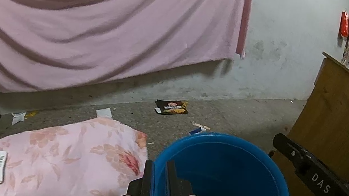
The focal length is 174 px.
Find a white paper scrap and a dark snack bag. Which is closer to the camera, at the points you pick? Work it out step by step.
White paper scrap: at (104, 113), depth ~ 111.1 cm
Dark snack bag: at (172, 106), depth ~ 122.7 cm
Compare the depths: 111.1 < 122.7
Answer: white paper scrap
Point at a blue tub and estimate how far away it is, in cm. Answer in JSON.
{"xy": [264, 157], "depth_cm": 31.9}
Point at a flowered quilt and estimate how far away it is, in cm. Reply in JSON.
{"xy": [66, 157], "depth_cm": 23.2}
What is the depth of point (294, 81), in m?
1.41
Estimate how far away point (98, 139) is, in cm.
26.6
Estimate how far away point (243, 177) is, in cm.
35.6
